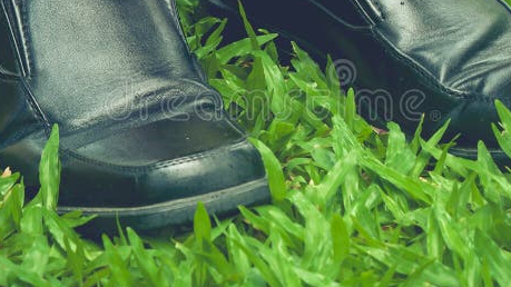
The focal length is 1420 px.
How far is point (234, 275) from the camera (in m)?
0.584
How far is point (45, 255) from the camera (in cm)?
59.6
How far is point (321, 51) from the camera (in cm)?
70.3
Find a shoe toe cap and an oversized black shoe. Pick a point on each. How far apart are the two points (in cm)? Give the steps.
Shoe toe cap: at (144, 164), depth ≈ 59.0 cm
Oversized black shoe: at (419, 28), depth ≈ 65.3 cm
Offset in the image plane ≈ 13.4 cm
Depth offset = 65.3 − 59.0 = 6.3 cm
Straight-line distance = √(offset in the image plane² + depth offset²) = √(13.4² + 6.3²) = 14.8 cm
